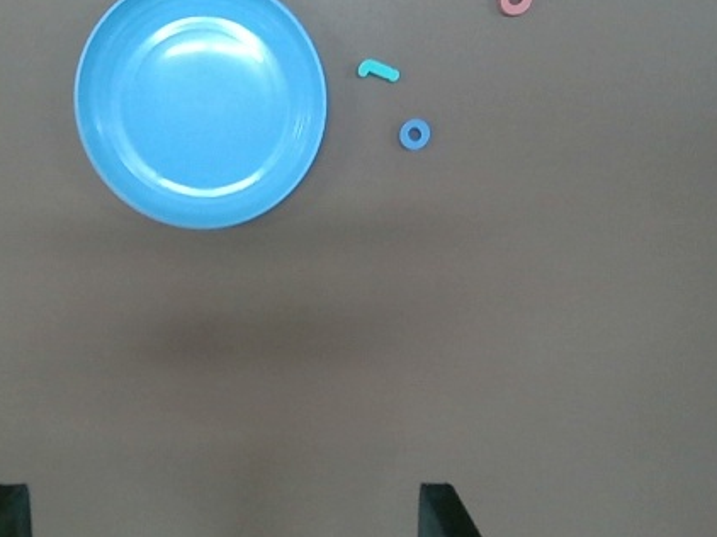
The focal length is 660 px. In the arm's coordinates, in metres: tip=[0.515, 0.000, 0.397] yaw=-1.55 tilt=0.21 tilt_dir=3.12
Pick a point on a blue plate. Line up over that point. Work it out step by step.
Blue plate: pixel (201, 92)
Spot straight below the gripper: (259, 185)
Gap right in the picture: about -0.044 m
Gap up in the picture: about 0.075 m
Picture right, in the arm's axes = (cos(yaw), sin(yaw)) = (cos(-1.55), sin(-1.55)) = (0.021, -1.000)
Picture up, in the arm's axes = (-sin(yaw), cos(yaw)) = (1.000, 0.021)
Move = gap right * picture right + gap up * picture up = -0.044 * (0.021, -1.000) + 0.075 * (1.000, 0.021) = (0.074, 0.046) m
New position = tip + move = (0.515, 0.000) + (0.074, 0.046) = (0.589, 0.046) m
Distance to move = sqrt(0.074^2 + 0.046^2) = 0.087 m
Lined up before moving (within 0.02 m)? 0.087 >= 0.02, so no
